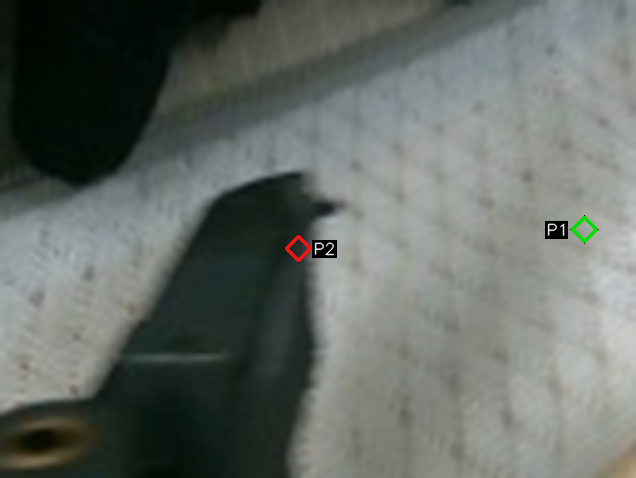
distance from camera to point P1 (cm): 13.7
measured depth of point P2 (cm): 8.8
